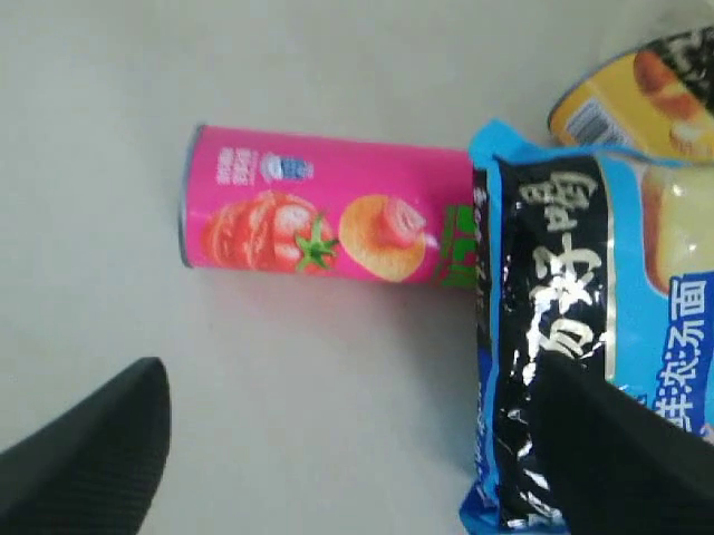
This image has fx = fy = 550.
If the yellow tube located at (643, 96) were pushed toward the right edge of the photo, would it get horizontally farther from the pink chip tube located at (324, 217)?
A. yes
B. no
A. yes
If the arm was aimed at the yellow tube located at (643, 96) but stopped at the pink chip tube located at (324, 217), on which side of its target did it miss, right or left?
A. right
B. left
B. left
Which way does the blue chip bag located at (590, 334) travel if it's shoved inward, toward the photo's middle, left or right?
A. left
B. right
A. left
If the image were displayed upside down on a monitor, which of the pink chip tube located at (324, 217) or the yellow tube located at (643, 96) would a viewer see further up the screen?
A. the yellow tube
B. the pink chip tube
B. the pink chip tube
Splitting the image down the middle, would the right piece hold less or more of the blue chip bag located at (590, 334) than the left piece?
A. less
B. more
B. more
